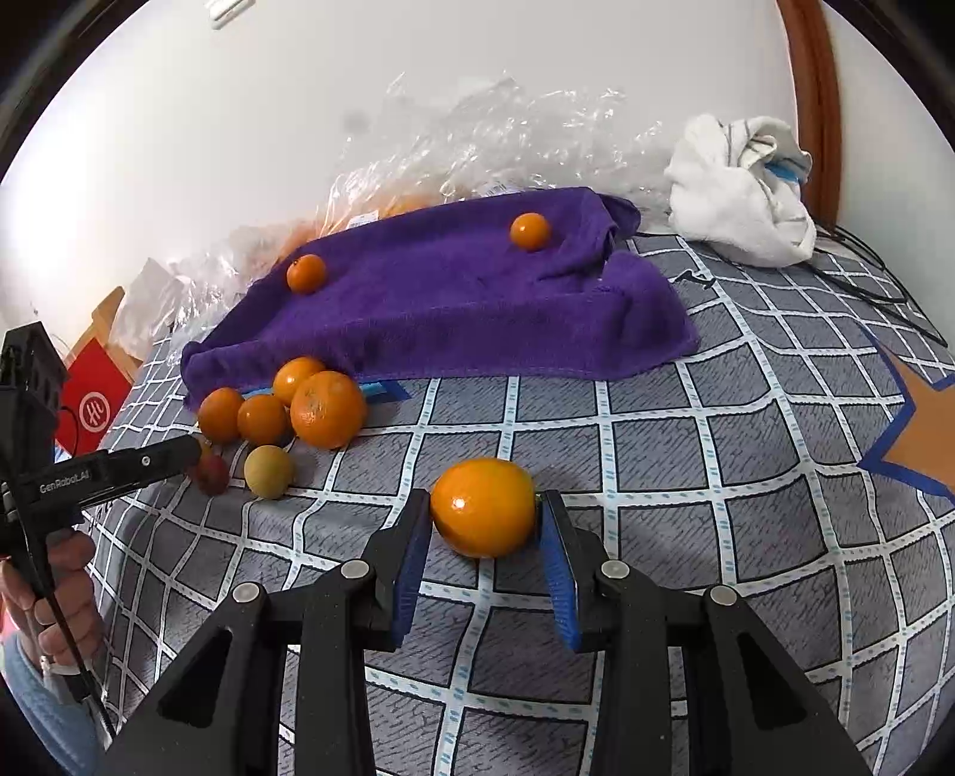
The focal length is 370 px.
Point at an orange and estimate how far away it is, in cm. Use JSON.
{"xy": [482, 502], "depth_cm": 10.0}
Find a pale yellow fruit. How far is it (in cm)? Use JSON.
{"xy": [270, 470], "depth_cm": 15.6}
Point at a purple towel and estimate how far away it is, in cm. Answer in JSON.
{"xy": [433, 292], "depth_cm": 26.0}
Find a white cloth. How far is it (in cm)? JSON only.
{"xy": [731, 200], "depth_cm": 18.6}
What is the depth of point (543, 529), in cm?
10.4
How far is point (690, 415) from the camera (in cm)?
14.1
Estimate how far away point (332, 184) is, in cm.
40.7
